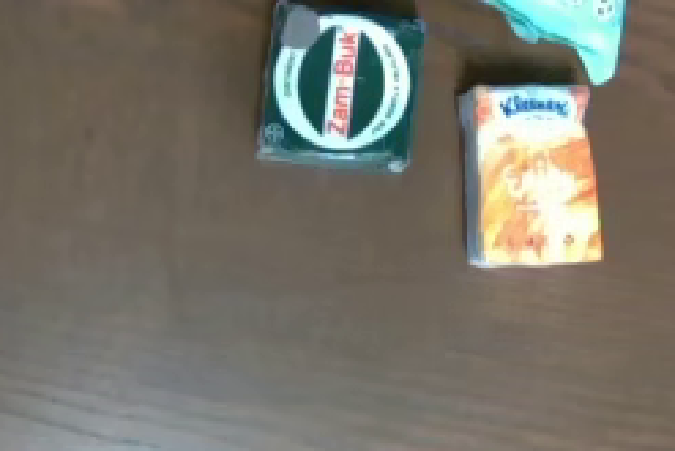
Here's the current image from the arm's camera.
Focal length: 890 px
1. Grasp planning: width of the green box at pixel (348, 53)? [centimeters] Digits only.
6.0
